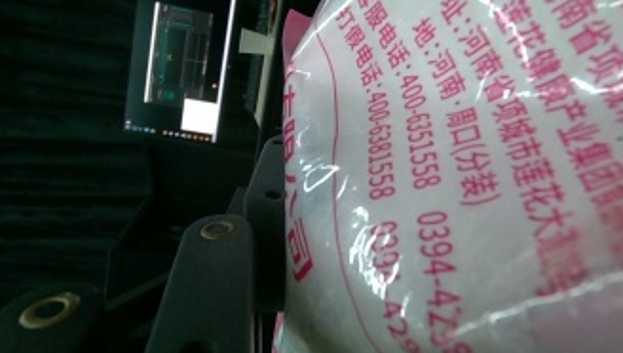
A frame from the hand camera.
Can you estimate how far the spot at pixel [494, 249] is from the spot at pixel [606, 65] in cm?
3.4

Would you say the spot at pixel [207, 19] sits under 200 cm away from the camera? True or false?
true

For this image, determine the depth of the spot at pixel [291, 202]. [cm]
8.6

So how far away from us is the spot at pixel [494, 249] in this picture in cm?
6.1

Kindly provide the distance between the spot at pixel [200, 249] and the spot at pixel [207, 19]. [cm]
178.4

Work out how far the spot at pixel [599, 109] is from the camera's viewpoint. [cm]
6.1

